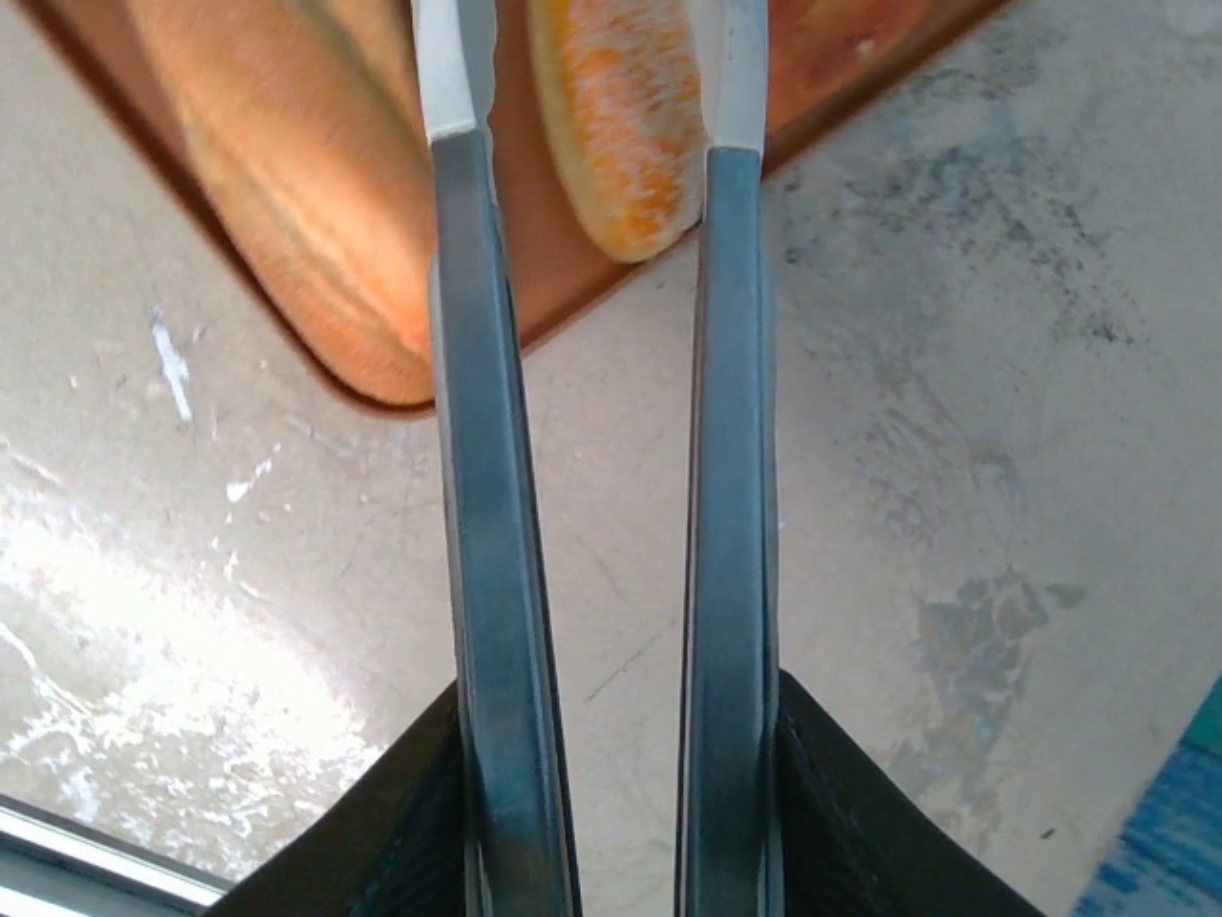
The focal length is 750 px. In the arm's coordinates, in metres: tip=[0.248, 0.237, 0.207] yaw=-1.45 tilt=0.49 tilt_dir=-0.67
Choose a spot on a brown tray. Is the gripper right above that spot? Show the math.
Brown tray: at (821, 86)
Going straight down, the gripper lands at: (622, 709)
Error right in the image ≈ 0.146 m
Error up in the image ≈ 0.142 m
Image right, in the arm's axes = (cos(yaw), sin(yaw)) = (cos(-1.45), sin(-1.45)) = (0.121, -0.993)
Image up, in the arm's axes = (-sin(yaw), cos(yaw)) = (0.993, 0.121)
Move = error right × image right + error up × image up = 0.146 × (0.121, -0.993) + 0.142 × (0.993, 0.121) = (0.159, -0.128) m
New position = tip + move = (0.248, 0.237) + (0.159, -0.128) = (0.407, 0.109) m
Length of the move = √(0.159² + (-0.128)²) = 0.204 m
Lined up (within 0.02 m)? 0.204 ≥ 0.02, so no
